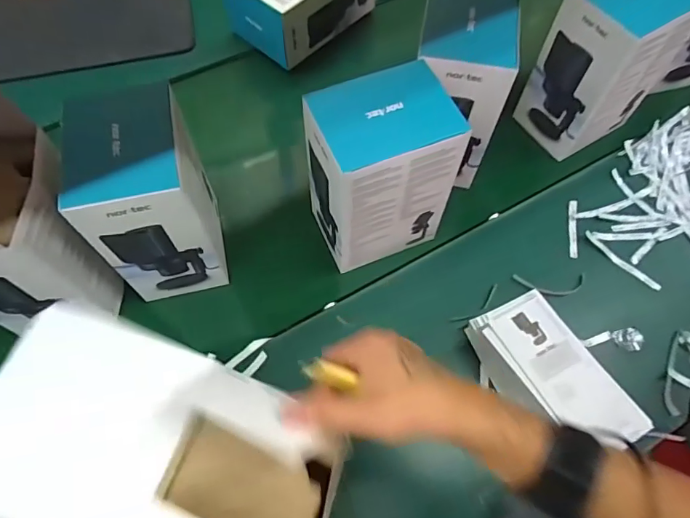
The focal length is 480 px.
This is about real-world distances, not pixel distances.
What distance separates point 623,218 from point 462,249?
0.245 m

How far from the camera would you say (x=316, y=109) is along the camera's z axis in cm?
50.6

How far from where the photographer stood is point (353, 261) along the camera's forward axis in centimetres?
64.7

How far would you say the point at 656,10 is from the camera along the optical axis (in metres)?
0.580

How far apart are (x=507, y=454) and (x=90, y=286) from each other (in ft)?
1.624

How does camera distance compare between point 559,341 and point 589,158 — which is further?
point 589,158

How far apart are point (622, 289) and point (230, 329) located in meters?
0.608

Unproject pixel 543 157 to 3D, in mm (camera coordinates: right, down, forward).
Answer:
(338, -173, 816)

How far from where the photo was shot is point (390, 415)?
0.326 m

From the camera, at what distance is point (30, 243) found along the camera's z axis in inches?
18.02

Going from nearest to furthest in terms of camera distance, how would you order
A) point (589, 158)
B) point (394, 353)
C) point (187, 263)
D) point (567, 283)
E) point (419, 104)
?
point (394, 353)
point (419, 104)
point (187, 263)
point (567, 283)
point (589, 158)

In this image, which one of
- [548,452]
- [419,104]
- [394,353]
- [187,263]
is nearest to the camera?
[548,452]

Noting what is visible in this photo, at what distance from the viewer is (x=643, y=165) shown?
750mm

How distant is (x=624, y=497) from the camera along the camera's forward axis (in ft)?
0.952

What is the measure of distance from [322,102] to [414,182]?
133 mm

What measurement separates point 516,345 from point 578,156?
39.8 cm

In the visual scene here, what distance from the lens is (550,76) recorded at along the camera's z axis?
0.692m

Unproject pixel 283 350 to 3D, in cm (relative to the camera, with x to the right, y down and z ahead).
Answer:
(-8.0, 11.9, 62.4)

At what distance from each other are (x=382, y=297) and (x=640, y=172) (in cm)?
45.6

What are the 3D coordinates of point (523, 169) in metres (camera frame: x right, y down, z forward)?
(0.317, -0.160, 0.852)

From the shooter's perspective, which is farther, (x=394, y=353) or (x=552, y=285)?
(x=552, y=285)

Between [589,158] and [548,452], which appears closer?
[548,452]

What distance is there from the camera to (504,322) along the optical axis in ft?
1.878
